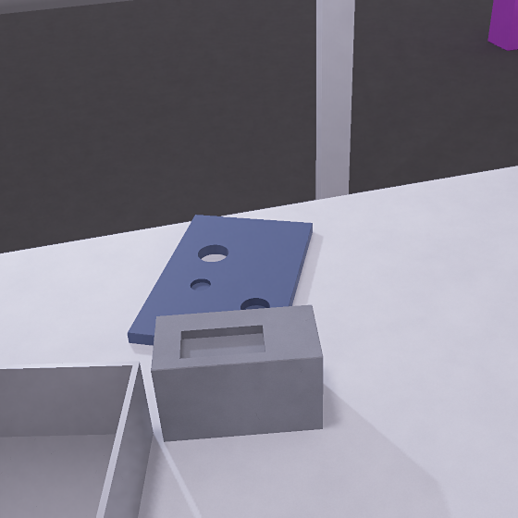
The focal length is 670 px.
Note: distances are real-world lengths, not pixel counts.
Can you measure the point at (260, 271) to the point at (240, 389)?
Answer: 17.1 centimetres
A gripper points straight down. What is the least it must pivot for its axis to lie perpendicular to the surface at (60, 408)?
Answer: 90°
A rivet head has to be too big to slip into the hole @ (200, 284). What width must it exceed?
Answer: 1.7 centimetres
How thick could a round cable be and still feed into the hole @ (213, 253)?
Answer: 2.7 centimetres
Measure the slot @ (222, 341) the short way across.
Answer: 2.5 centimetres
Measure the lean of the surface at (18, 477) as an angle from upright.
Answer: 90°
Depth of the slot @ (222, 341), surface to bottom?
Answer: 0.7 centimetres
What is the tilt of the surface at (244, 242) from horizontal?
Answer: 0°
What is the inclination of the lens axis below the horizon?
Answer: 34°
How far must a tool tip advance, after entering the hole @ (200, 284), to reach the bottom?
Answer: 0.4 centimetres
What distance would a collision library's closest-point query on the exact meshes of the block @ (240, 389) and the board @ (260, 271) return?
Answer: 1.7 centimetres
